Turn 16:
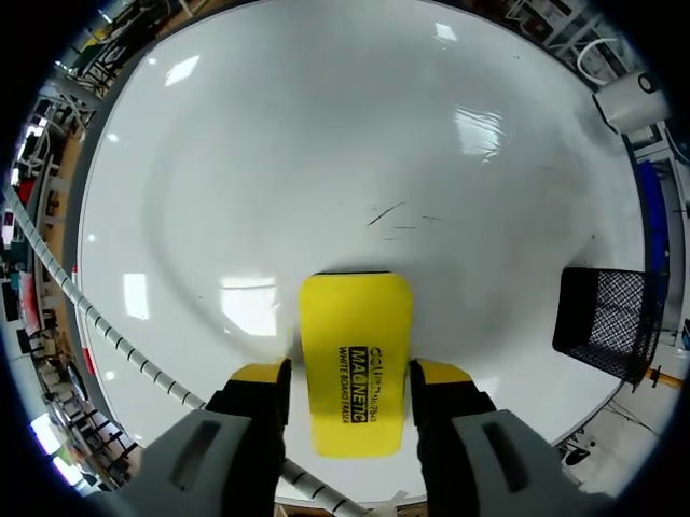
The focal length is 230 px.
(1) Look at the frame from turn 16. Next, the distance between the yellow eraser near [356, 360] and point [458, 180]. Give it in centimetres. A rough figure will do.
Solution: 12
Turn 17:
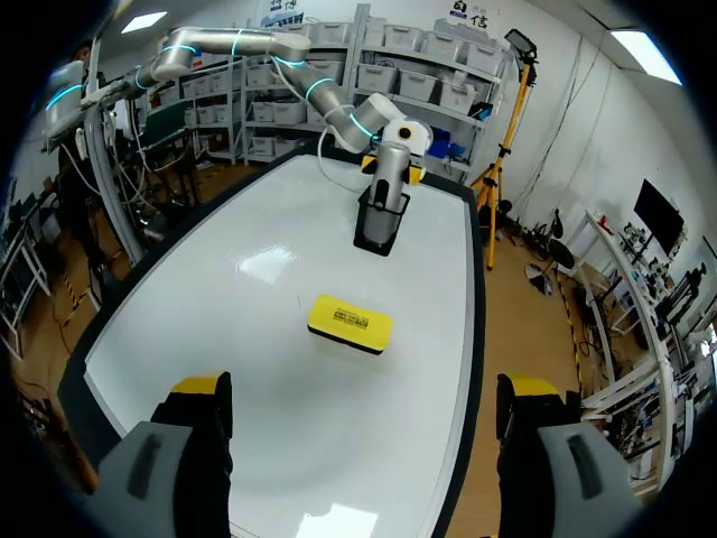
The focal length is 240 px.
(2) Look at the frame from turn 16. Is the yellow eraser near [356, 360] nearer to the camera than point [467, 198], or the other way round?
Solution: yellow eraser near [356, 360]
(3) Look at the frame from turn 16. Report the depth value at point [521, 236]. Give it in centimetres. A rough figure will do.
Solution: 12
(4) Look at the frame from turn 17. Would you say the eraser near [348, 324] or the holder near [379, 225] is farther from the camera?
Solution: holder
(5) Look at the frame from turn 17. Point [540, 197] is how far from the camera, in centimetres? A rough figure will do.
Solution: 199
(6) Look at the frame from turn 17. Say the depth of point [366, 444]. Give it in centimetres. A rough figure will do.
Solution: 22
